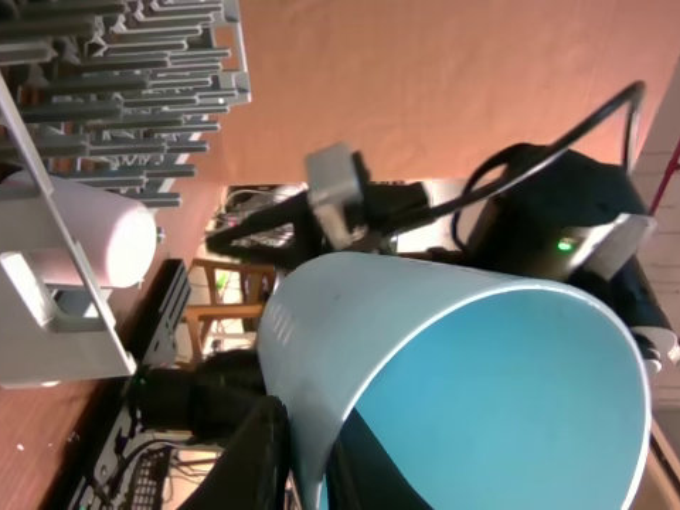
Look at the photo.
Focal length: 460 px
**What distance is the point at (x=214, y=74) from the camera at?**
593 millimetres

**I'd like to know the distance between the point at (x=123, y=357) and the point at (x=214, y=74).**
435 millimetres

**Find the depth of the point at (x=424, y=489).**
127 millimetres

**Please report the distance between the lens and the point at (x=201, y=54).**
577 millimetres

